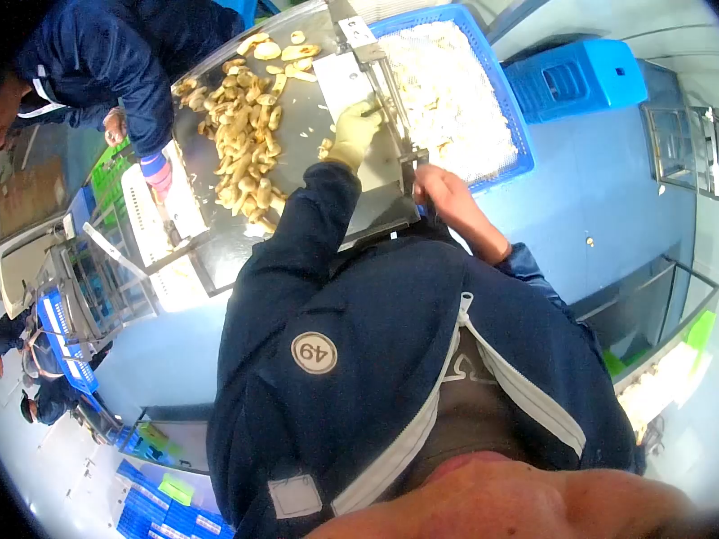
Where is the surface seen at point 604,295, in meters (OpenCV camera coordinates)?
(1.559, 0.164, 1.244)

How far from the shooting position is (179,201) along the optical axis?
58.1 cm

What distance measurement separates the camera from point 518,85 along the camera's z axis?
2.841 ft

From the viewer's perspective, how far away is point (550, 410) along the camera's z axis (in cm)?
11.4

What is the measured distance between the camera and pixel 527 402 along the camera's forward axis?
122mm

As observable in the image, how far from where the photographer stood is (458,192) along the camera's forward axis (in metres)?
0.336

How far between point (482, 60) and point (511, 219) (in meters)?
0.928

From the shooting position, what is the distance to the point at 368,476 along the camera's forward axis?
115mm

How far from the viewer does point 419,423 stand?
130mm

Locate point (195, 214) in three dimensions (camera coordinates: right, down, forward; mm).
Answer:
(-416, -137, 598)

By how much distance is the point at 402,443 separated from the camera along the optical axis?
123 mm

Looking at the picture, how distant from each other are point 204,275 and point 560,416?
778 millimetres

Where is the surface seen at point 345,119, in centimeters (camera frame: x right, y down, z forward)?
(-2.7, -25.2, 41.8)

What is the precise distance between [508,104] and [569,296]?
51.06 inches

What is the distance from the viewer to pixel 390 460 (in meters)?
0.119
